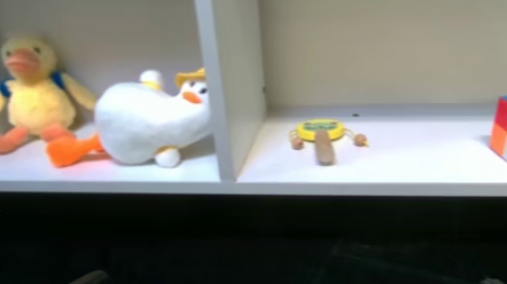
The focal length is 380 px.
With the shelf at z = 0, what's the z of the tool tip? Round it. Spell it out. nine centimetres
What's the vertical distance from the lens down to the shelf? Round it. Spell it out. sixteen centimetres
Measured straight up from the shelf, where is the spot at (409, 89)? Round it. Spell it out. two centimetres
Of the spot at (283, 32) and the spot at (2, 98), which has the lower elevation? the spot at (2, 98)
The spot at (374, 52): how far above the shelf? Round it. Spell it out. seven centimetres
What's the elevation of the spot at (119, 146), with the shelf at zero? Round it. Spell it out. two centimetres
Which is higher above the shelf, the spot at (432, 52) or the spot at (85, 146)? the spot at (432, 52)
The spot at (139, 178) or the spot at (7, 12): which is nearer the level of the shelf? the spot at (139, 178)
